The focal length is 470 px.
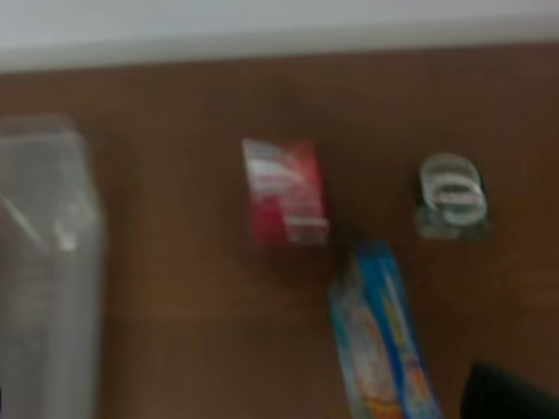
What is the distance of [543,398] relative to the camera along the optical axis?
0.259ft

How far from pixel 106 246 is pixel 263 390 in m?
0.20

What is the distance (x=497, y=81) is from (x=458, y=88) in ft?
0.16

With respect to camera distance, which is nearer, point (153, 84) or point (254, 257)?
point (254, 257)

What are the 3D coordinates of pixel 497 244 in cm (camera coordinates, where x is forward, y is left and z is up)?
(46.0, -20.2, -3.4)

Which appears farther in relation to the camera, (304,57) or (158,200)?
(304,57)

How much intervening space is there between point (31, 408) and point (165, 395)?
0.369 feet

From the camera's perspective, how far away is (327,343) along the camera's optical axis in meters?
0.40

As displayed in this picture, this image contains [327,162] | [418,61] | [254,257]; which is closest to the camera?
[254,257]

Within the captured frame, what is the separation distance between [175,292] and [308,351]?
0.423 feet

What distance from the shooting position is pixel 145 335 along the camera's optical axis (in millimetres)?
399

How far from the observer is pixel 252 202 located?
446 mm

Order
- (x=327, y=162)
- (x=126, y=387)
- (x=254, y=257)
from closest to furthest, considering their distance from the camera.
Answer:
(x=126, y=387), (x=254, y=257), (x=327, y=162)

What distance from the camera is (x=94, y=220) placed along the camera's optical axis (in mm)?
453

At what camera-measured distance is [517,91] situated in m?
0.56

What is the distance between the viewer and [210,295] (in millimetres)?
421

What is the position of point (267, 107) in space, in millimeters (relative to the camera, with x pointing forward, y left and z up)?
(537, 15, 115)

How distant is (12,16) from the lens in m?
0.51

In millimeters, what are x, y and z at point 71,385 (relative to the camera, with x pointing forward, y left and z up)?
(374, 176, -148)

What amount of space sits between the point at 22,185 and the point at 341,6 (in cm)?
40.1

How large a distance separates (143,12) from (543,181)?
0.46 meters

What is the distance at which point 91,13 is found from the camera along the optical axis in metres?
0.51
